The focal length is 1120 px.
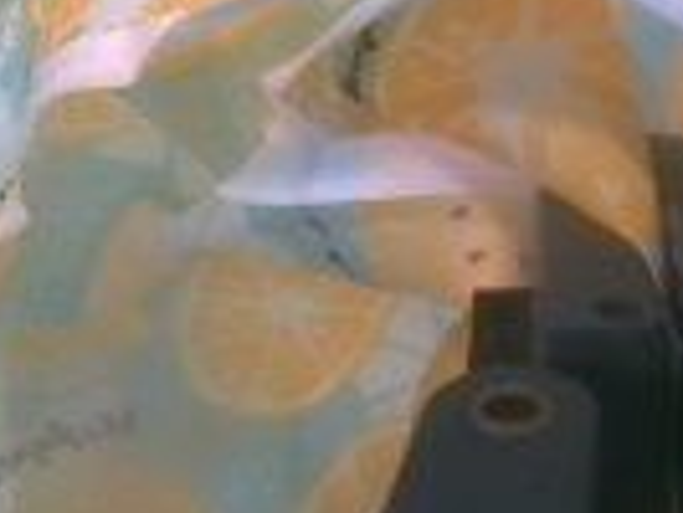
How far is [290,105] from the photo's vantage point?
139 mm

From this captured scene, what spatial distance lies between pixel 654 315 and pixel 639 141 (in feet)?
0.13

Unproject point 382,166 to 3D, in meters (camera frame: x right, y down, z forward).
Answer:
(0.005, -0.011, 0.132)

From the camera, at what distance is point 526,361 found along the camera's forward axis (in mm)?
83

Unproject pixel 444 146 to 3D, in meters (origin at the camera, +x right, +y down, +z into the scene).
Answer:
(0.012, -0.013, 0.127)

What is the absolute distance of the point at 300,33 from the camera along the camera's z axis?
127 millimetres

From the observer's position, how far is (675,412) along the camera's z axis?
0.08m

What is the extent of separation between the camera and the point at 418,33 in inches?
4.97

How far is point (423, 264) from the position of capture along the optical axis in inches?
5.16

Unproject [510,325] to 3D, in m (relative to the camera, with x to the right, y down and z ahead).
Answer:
(0.013, 0.005, 0.086)

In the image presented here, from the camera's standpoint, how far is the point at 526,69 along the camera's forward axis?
0.392ft

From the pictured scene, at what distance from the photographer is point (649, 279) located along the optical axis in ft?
0.28

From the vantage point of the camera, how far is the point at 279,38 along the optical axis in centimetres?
12.9
